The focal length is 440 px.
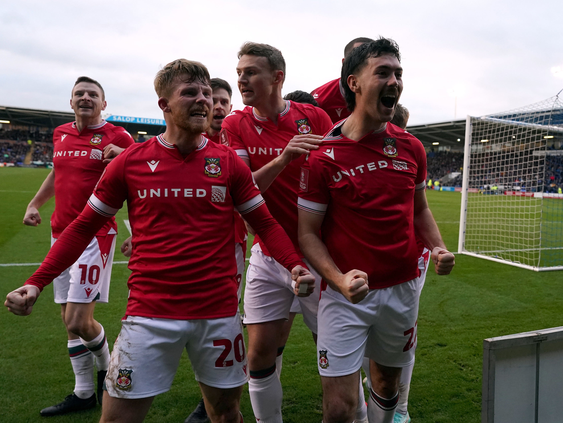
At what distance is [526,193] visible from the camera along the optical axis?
15982 mm

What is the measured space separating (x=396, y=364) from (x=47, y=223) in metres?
12.1

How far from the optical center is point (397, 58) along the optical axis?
2200mm

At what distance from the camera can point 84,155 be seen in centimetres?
352

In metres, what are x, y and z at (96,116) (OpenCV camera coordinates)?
(-1.55, -0.80, 3.69)

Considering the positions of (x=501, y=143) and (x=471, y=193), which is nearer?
(x=501, y=143)

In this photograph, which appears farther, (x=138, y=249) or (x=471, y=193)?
(x=471, y=193)

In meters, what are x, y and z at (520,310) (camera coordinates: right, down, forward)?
(3.08, 1.28, 5.67)

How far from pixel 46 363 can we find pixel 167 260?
279 cm

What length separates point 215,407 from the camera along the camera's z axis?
208cm

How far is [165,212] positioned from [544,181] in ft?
112

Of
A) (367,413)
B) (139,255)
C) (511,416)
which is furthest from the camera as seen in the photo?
(367,413)

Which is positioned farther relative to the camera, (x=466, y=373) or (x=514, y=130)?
(x=514, y=130)

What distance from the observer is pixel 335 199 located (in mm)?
2240

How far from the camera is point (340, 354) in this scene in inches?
84.7

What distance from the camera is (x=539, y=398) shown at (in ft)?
6.00

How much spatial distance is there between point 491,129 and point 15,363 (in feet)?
33.0

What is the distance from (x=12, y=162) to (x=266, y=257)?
5673 centimetres

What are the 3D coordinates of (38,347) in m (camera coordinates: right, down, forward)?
(-2.39, 1.34, 4.33)

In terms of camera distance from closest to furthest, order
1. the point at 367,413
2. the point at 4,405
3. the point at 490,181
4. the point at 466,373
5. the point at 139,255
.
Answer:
the point at 139,255, the point at 367,413, the point at 4,405, the point at 466,373, the point at 490,181

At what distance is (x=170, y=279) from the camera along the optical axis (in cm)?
204

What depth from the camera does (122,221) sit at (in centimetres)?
1271

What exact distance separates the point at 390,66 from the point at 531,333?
1334mm
